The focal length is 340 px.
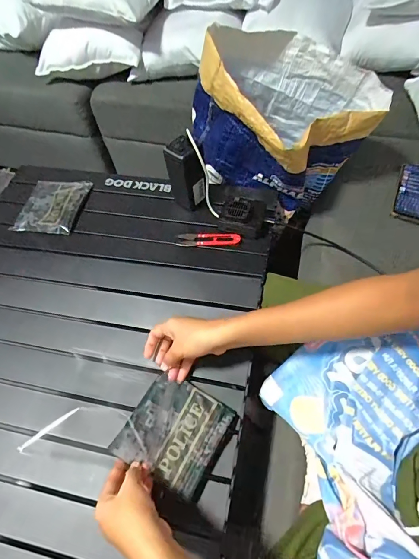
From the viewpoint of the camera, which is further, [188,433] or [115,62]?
[115,62]

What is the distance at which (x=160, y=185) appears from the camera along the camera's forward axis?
2.356 ft

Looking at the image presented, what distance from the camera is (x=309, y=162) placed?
0.655 meters

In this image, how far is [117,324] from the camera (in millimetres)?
547

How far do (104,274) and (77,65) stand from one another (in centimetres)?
74.9

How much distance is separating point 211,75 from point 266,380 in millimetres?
514

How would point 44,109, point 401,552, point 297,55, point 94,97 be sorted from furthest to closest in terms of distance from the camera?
point 44,109 → point 94,97 → point 297,55 → point 401,552

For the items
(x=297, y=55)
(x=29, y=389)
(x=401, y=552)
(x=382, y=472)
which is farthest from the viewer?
(x=297, y=55)

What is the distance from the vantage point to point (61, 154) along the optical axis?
1256 millimetres

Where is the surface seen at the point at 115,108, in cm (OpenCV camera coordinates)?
(-29.1, -53.0, 103.8)

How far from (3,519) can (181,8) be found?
1180mm

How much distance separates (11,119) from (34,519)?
4.097ft

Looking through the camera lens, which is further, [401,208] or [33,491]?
[401,208]

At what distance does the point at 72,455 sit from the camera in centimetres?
43.6

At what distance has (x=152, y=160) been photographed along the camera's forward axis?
1.186m

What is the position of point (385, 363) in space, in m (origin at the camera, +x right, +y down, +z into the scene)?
(0.232, 0.110, 0.442)

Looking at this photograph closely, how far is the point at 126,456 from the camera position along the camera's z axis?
0.436m

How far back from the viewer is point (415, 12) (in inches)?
31.04

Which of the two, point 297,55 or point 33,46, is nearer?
point 297,55

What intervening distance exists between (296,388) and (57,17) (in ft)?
3.819

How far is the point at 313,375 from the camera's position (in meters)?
0.476

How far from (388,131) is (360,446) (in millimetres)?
744

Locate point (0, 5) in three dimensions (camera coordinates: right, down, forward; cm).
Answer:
(-64.2, -83.9, 102.8)
